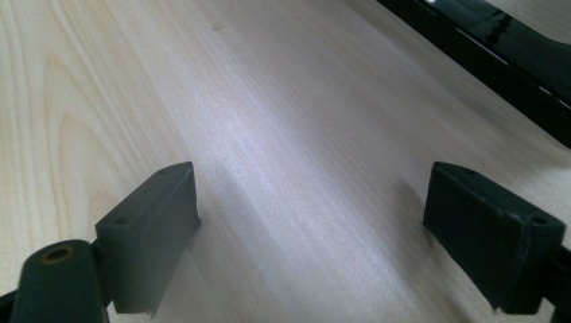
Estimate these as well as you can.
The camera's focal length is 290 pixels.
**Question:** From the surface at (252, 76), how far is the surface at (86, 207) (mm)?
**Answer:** About 86 mm, straight-line.

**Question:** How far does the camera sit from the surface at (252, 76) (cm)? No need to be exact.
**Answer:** It's 14 cm away.

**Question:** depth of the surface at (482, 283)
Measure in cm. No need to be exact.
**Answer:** Roughly 7 cm.

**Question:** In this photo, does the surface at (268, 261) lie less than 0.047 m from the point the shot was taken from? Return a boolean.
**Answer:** false

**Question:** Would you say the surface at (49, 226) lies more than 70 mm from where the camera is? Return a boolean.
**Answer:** true

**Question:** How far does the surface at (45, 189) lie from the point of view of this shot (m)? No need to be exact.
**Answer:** Maybe 0.11 m.

